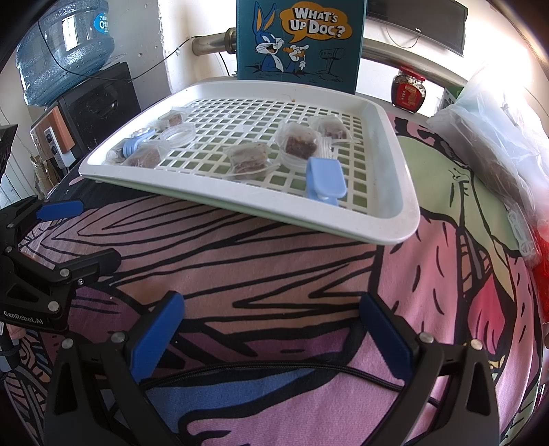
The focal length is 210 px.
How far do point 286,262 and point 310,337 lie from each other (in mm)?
48

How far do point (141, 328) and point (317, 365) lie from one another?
85 millimetres

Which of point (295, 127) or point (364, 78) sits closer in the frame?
point (295, 127)

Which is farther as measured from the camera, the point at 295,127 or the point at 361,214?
the point at 295,127

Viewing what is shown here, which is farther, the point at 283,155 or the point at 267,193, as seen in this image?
the point at 283,155

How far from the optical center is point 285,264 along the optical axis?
12.7cm

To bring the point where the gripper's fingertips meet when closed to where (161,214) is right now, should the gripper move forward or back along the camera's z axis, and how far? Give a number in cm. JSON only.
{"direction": "forward", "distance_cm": 2.3}

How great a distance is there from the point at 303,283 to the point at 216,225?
0.072m

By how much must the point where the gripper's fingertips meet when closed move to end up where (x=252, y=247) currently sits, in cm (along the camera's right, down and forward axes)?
(-1.4, -2.6, 0.5)

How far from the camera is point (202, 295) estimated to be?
114 mm

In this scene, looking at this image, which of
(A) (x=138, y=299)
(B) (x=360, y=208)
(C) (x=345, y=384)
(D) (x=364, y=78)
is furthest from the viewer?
(D) (x=364, y=78)

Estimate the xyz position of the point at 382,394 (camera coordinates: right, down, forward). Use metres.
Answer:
(0.059, 0.088, 0.076)

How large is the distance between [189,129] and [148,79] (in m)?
0.386

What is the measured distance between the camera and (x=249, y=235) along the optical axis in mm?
140

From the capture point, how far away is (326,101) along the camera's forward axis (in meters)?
0.251

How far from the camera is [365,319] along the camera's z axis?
0.323 ft

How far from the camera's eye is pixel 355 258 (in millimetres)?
128

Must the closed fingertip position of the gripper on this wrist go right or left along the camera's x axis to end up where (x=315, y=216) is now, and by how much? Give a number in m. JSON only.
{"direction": "right", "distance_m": 0.020}

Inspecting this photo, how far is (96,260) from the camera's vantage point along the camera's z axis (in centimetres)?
10.2

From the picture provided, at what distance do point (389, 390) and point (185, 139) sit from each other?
0.267 m

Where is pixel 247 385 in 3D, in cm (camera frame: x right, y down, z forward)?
(-1.2, 7.7, 8.5)

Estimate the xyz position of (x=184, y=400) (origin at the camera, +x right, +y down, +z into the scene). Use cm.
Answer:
(-4.6, 8.9, 7.6)

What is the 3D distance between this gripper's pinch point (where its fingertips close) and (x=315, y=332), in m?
0.039

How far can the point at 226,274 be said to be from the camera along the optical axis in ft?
0.404

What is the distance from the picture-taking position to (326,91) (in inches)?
9.57

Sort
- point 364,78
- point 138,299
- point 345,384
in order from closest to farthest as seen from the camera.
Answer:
point 345,384
point 138,299
point 364,78

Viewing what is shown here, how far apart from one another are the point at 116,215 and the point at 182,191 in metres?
0.097
